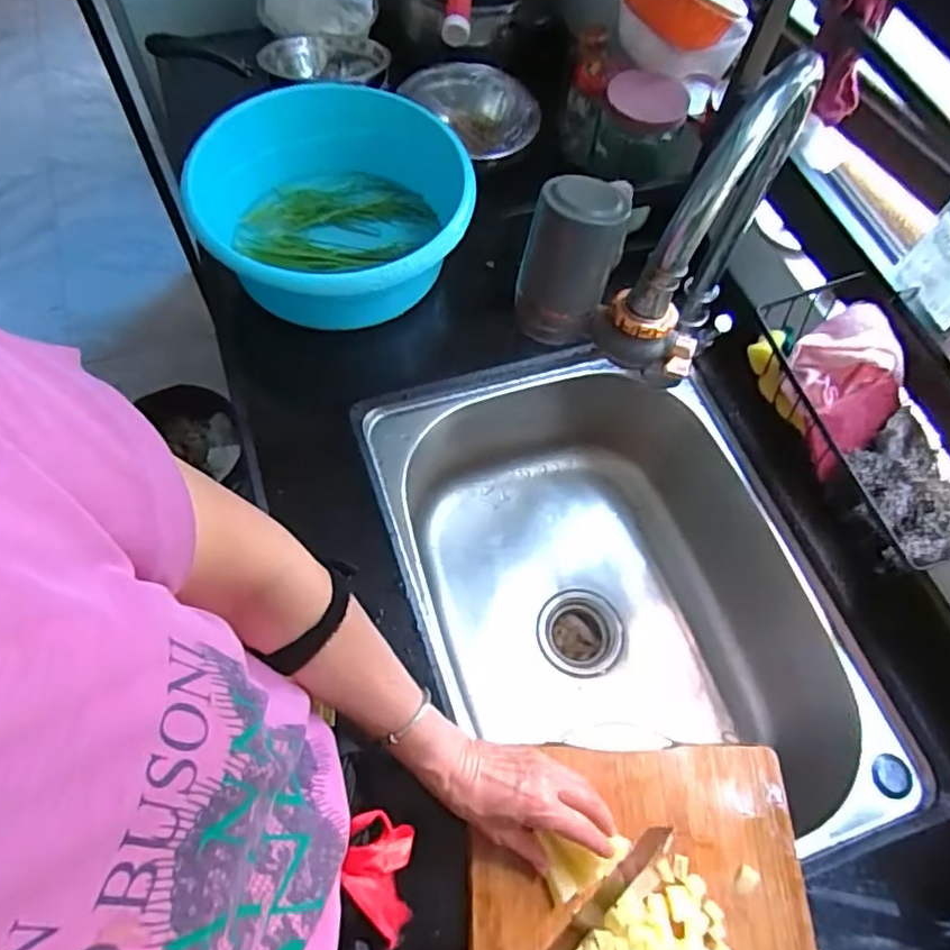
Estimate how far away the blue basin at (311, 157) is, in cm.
76.9
